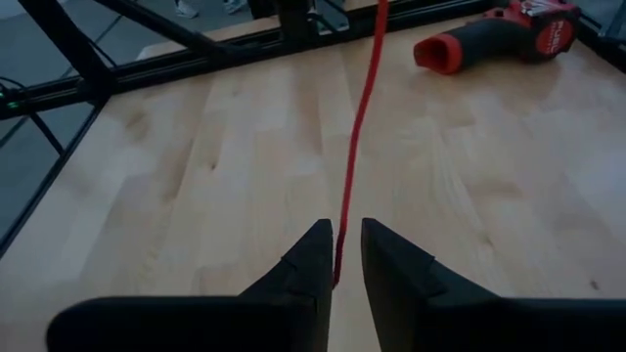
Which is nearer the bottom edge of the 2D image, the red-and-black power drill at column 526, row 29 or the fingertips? the fingertips
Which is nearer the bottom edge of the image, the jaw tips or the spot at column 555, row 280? the spot at column 555, row 280
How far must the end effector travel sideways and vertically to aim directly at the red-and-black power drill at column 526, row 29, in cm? right: 23.2 centimetres and up: 8.8 centimetres
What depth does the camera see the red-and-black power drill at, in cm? 36.3 centimetres
